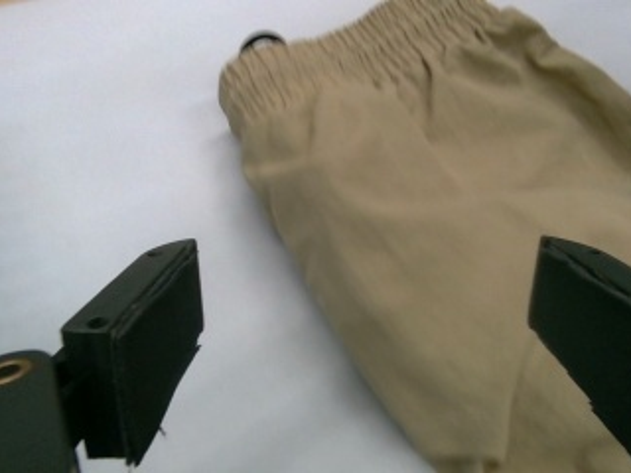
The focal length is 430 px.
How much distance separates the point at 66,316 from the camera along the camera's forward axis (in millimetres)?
178

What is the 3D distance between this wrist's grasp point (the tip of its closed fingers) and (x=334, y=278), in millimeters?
52

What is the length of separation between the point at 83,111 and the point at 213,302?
15.9cm

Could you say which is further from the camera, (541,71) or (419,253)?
(541,71)

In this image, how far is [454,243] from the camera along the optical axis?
165 mm

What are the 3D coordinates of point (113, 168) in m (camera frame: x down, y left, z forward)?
(-0.037, 0.109, 0.231)

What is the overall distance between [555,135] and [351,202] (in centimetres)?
13.8

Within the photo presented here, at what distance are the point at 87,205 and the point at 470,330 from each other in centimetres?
18.7

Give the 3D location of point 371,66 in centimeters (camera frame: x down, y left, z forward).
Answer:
(-9.0, -3.0, 22.6)

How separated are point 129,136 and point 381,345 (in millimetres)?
187

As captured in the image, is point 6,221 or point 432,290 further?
point 6,221

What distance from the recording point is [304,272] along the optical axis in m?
0.18

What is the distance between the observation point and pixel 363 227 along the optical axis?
16.4 centimetres

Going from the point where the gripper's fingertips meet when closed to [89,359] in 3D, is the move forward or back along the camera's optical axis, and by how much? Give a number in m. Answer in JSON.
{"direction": "back", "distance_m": 0.050}

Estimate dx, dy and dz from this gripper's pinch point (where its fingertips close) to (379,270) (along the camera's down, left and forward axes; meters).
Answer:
(0.005, -0.013, 0.045)

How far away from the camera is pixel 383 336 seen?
15.3cm

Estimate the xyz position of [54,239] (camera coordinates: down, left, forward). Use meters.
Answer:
(0.001, 0.123, 0.201)

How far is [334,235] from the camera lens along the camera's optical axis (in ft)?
0.54

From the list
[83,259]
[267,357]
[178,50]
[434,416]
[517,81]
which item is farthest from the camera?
[178,50]

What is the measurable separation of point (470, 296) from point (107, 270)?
0.15 metres

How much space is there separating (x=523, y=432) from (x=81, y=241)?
7.93 inches

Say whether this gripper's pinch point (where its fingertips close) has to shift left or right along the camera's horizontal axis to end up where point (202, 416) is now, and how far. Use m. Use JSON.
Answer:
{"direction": "left", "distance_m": 0.053}

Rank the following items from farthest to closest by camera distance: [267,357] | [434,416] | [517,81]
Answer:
[517,81], [267,357], [434,416]

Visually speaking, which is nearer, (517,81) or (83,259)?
(83,259)

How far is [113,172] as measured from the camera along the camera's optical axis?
0.23 meters

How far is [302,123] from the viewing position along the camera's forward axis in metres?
0.19

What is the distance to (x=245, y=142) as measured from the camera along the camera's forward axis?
20.3 cm
